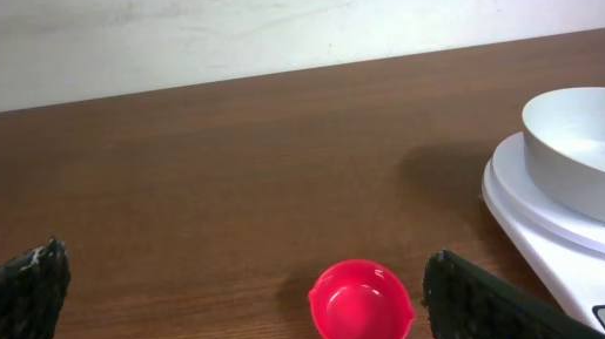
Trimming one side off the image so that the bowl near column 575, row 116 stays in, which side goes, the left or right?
Left

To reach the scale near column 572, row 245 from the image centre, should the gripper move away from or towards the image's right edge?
Towards

